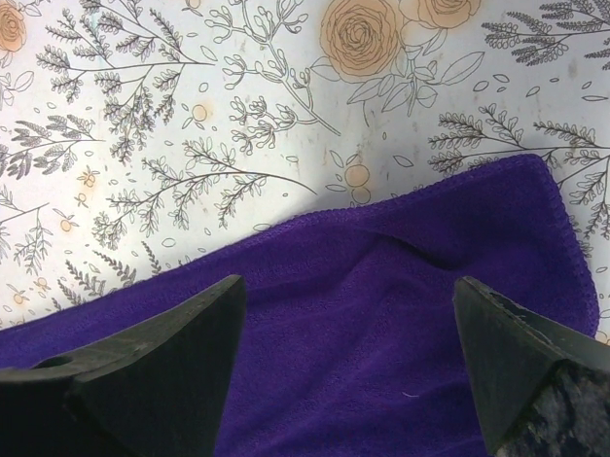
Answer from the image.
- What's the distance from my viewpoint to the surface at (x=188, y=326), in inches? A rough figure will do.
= 4
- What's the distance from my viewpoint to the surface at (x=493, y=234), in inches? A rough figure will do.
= 7
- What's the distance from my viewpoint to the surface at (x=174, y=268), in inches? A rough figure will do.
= 11
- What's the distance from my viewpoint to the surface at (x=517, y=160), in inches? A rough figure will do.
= 7
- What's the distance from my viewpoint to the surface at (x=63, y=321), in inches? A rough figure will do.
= 12
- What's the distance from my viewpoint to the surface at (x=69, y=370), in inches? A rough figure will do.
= 3
